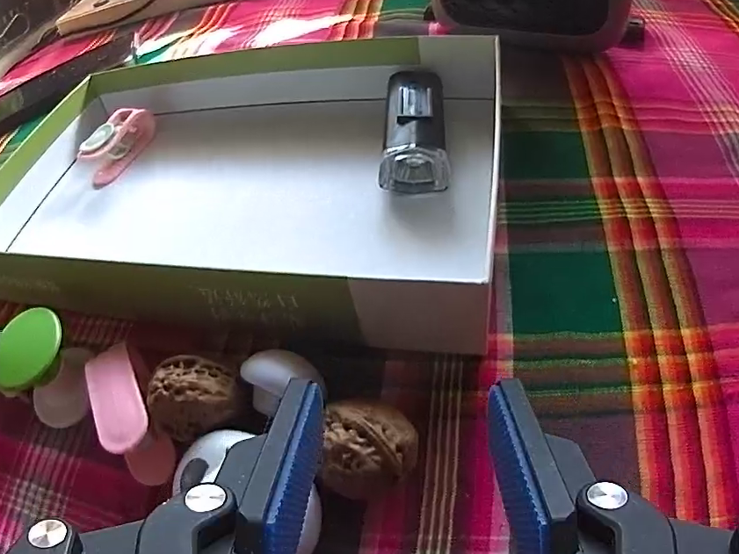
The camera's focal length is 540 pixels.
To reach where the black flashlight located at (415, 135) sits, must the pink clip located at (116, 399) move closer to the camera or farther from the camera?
Farther.
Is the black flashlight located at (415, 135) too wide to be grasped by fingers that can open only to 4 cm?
No.
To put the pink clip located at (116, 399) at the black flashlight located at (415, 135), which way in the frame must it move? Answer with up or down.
Up.
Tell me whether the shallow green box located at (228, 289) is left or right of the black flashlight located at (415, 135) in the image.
Left.
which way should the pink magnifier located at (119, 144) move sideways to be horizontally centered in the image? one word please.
Right.
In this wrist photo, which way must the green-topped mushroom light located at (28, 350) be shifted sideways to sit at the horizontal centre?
Right.
